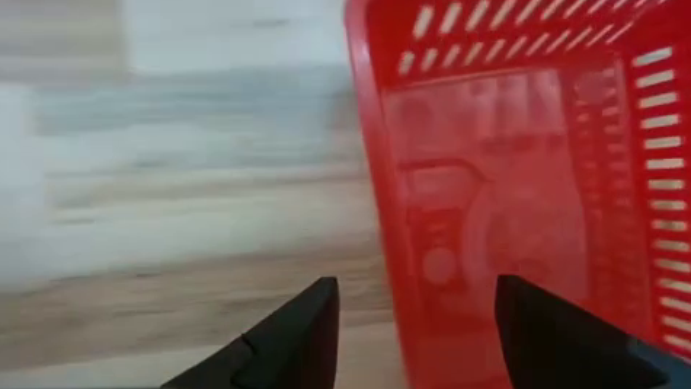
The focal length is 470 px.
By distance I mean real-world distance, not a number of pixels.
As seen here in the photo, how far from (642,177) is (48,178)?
0.199 metres

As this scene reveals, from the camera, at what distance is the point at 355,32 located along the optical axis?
0.112m

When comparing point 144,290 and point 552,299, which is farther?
point 144,290

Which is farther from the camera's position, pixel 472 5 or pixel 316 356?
pixel 472 5

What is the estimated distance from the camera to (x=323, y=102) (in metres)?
0.159

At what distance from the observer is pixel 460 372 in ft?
0.527

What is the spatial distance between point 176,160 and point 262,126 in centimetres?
3.0

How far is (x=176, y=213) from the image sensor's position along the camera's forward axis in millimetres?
156

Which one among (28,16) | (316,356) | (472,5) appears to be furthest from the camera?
(28,16)

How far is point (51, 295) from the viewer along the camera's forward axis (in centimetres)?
15.3

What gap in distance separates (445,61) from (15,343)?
0.163 m

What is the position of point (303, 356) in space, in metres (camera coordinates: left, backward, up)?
(0.006, -0.072, -0.025)

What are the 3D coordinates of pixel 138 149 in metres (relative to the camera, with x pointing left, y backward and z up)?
(0.065, -0.154, 0.014)

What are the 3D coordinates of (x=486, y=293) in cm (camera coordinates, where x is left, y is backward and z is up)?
(-5.0, -16.1, -3.5)

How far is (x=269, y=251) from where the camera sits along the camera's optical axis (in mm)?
159

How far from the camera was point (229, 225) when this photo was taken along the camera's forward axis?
157 mm

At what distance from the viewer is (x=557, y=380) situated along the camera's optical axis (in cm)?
7.4

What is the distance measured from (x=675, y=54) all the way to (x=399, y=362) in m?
0.138

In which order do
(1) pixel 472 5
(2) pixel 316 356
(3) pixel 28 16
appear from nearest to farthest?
(2) pixel 316 356 → (1) pixel 472 5 → (3) pixel 28 16

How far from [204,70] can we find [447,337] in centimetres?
12.0

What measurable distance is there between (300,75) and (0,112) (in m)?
0.092

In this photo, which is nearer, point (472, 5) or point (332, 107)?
point (472, 5)

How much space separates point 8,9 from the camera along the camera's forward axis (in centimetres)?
15.0
